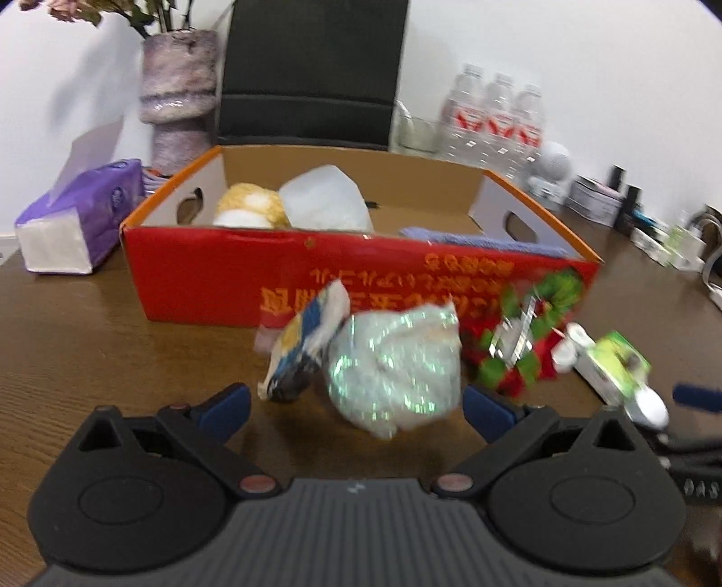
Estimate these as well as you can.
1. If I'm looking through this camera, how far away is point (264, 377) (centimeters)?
Approximately 18.3 cm.
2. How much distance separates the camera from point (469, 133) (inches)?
Approximately 20.0 in.
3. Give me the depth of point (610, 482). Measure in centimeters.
Approximately 4.8 cm.
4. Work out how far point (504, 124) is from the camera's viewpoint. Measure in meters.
Approximately 0.492 m.
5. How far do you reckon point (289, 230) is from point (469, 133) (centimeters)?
Approximately 47.9 cm.
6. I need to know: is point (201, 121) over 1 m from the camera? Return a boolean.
False
